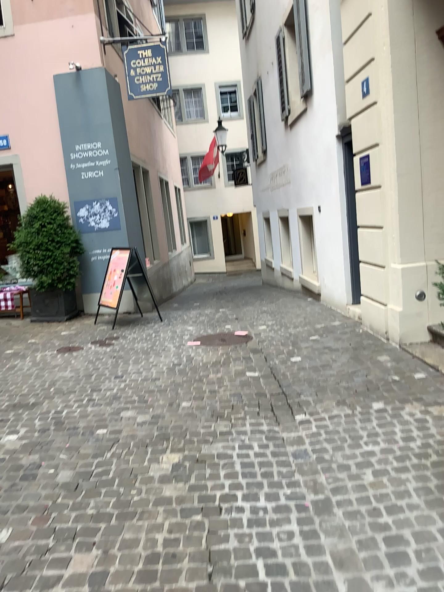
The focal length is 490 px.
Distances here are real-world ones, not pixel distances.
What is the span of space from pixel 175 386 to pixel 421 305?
2302 mm

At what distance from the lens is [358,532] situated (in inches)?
88.0

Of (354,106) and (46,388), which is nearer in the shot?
(46,388)

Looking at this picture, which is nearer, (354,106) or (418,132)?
(418,132)

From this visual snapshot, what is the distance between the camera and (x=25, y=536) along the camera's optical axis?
2.34 metres

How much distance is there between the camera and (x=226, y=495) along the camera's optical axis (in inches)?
102

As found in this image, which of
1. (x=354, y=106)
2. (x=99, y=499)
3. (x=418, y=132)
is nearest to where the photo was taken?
(x=99, y=499)

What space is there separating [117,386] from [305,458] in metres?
1.97

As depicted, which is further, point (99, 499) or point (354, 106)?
point (354, 106)

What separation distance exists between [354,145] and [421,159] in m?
0.81

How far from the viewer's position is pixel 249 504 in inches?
98.4

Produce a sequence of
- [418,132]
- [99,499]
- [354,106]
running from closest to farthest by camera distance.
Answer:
[99,499], [418,132], [354,106]

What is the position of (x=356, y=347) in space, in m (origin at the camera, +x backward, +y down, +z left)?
(-4.80, 0.56, -1.32)

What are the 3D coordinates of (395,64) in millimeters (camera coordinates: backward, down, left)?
(-4191, -1912, -1484)

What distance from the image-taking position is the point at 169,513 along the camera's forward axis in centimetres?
245

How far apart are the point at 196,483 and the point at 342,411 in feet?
4.12

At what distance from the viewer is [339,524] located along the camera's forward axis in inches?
90.5

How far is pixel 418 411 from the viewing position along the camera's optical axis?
3299mm

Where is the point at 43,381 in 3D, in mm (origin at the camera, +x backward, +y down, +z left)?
(-4500, 841, 1617)

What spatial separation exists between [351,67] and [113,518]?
14.4 ft

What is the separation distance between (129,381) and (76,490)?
1735 millimetres

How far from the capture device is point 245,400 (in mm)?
3834

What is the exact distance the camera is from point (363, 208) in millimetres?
4973
